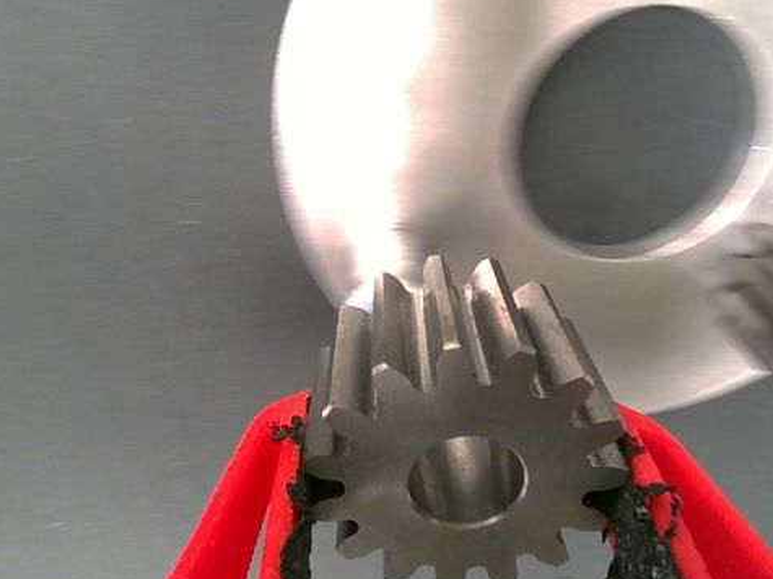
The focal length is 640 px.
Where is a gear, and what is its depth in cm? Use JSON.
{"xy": [466, 423], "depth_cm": 7.7}
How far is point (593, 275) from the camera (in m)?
0.139
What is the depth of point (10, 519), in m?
0.176
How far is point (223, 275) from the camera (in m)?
0.143
